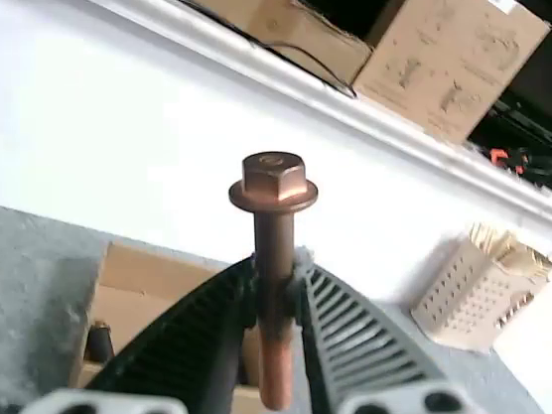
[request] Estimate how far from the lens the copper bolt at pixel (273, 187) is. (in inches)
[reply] 4.2 in from the camera.
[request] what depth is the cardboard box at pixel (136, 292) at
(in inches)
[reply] Roughly 17.9 in.
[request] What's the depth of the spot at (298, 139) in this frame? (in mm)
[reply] That's 537 mm.
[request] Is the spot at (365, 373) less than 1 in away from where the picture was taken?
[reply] No.
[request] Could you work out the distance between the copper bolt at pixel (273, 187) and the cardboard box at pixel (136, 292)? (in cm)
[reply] The distance is about 38.5 cm.
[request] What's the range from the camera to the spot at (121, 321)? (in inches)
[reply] About 16.4 in from the camera.
